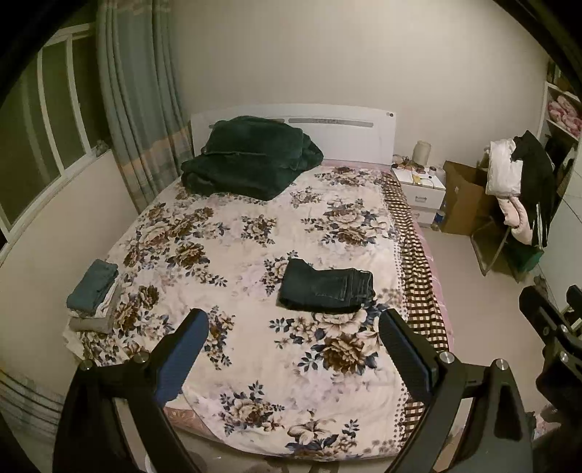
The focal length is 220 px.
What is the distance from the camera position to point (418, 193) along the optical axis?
1.51 meters

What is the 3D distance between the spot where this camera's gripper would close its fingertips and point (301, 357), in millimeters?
597

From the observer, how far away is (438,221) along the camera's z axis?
1.67m

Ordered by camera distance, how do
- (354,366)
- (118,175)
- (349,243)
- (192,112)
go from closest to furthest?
(354,366) < (349,243) < (118,175) < (192,112)

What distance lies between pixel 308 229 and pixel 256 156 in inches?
24.42

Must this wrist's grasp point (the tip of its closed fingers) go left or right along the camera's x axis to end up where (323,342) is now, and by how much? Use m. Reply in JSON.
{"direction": "right", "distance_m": 0.101}

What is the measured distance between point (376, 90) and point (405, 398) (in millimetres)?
1878

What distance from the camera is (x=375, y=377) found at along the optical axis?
1.851 feet

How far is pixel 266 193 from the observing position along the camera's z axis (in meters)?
1.25

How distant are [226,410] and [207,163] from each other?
1.32 metres

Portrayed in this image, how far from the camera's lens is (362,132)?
5.044ft

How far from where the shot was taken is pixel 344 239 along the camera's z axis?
1.01 metres

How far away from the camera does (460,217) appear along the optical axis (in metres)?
1.54

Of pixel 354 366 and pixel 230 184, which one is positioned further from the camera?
pixel 230 184

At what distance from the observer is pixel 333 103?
1.45m

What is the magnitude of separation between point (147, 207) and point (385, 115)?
74.15 inches

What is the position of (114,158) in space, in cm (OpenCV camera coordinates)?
(-122.9, -60.7, 107.7)

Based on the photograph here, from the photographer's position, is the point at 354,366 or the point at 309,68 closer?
the point at 354,366

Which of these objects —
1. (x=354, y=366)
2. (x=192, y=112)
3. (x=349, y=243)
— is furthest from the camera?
(x=192, y=112)

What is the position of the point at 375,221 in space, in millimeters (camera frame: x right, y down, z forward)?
(437, -127, 1095)

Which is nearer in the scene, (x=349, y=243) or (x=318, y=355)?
(x=318, y=355)

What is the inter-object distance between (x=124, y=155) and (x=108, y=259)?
2.373 ft

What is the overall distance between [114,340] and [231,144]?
1303 millimetres

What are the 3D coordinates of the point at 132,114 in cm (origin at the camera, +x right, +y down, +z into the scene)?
(-110.2, -90.9, 103.0)

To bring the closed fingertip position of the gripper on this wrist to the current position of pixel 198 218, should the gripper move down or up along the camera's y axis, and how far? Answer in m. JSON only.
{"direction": "up", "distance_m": 0.189}

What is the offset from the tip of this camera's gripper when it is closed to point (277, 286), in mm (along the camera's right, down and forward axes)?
(-54, 120, 708)

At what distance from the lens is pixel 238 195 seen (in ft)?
4.25
